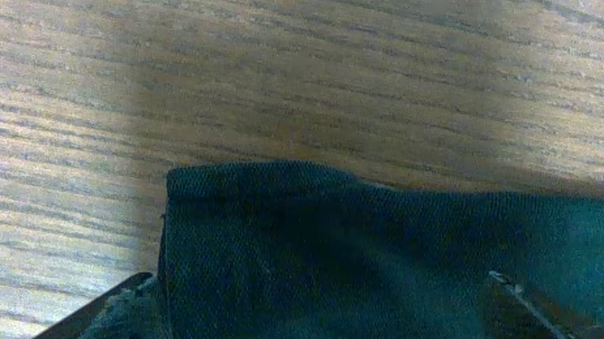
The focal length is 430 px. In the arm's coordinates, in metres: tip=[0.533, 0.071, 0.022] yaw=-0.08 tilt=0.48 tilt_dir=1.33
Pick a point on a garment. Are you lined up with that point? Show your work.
Garment: at (324, 267)
Going straight down, the gripper lands at: (312, 266)
Gap right in the image ≈ 0.003 m
Gap up in the image ≈ -0.001 m
Image right, in the arm's axes = (cos(yaw), sin(yaw)) = (cos(-0.08), sin(-0.08)) = (0.997, -0.080)
Image up, in the arm's axes = (-sin(yaw), cos(yaw)) = (0.080, 0.997)
Move = gap right · image right + gap up · image up = 0.003 · (0.997, -0.080) + (-0.001) · (0.080, 0.997) = (0.003, -0.001) m
New position = tip + move = (0.533, 0.071) + (0.003, -0.001) = (0.536, 0.070) m
Distance to move = √(0.003² + (-0.001)²) = 0.003 m
Lined up (within 0.02 m)? 0.003 < 0.02, so yes
